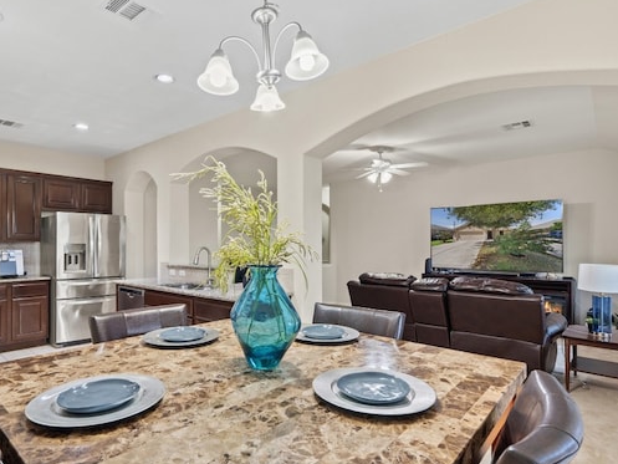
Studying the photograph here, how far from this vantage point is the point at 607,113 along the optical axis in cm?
408

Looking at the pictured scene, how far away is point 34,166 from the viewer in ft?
16.0

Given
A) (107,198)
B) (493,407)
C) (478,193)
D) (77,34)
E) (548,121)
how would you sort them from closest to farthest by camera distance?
(493,407), (77,34), (548,121), (107,198), (478,193)

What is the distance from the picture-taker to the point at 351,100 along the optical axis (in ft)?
9.57

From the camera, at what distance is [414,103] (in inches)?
107

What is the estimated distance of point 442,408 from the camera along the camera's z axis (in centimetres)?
101

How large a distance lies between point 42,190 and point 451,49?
16.8ft

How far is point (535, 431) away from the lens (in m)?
0.77

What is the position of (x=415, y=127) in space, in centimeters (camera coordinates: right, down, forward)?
(119, -118, 442)

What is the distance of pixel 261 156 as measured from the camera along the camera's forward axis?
17.0 ft

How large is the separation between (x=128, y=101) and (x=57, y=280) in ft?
8.51

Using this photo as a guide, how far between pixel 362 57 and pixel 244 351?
228 centimetres

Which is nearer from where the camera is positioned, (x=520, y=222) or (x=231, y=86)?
(x=231, y=86)

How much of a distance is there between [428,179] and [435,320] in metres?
4.06

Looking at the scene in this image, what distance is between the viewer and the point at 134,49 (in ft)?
8.28

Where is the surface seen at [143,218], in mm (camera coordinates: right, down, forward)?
(-2537, -208, 5578)

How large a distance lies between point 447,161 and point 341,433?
6.11 metres

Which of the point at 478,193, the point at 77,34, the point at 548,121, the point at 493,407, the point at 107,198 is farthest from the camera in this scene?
the point at 478,193

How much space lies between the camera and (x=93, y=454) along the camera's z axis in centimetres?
72

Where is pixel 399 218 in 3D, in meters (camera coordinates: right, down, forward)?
(1.73, -0.26, 7.50)

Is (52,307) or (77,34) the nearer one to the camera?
(77,34)

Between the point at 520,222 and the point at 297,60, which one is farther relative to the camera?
the point at 520,222

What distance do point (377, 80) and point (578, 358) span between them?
3.25 meters
